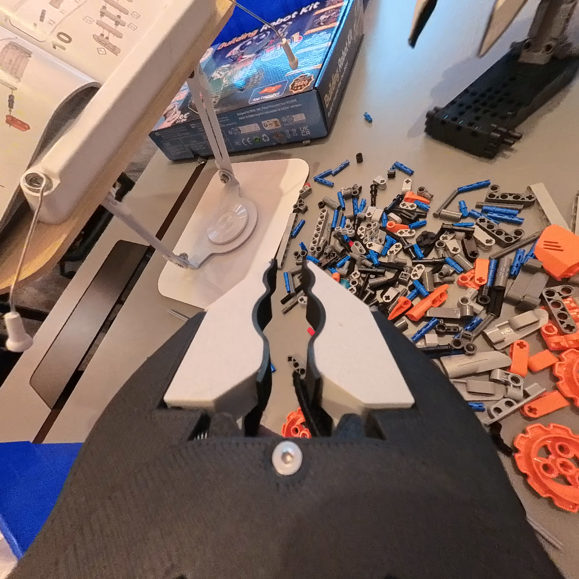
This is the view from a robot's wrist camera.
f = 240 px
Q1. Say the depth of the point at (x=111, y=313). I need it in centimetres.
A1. 35.9

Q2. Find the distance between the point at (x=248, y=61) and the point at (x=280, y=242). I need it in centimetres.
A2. 30.6

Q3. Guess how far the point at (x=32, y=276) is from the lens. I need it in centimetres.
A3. 14.1

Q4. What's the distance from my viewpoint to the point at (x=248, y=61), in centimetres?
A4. 36.6

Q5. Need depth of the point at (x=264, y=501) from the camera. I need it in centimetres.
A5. 4.3

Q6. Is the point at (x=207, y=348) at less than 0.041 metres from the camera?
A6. Nope

